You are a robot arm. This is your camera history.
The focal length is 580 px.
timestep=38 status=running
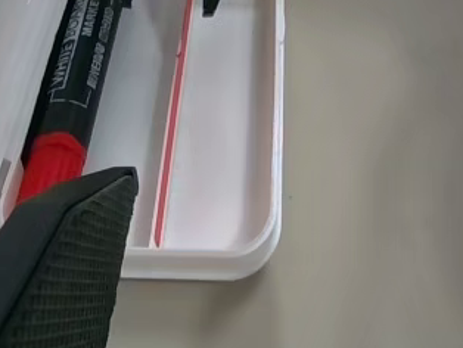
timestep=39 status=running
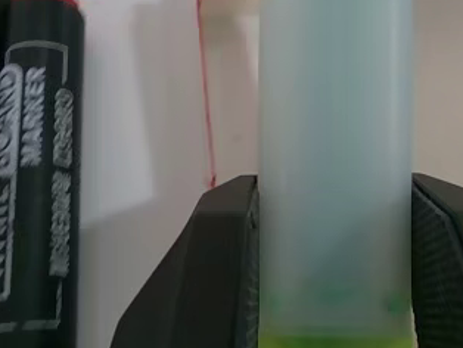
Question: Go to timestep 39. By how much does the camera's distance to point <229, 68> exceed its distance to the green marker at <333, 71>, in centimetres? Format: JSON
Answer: {"estimate_cm": 5.1}

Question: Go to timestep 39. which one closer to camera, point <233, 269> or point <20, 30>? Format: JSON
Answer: {"estimate": "point <233, 269>"}

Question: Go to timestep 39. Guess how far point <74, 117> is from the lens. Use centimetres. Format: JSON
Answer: {"estimate_cm": 13.0}

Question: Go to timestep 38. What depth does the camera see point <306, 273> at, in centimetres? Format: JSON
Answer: {"estimate_cm": 18.3}

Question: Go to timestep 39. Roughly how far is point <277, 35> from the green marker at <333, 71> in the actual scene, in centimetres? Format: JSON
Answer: {"estimate_cm": 1.1}

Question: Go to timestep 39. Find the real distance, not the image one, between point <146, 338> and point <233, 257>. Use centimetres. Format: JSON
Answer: {"estimate_cm": 1.5}

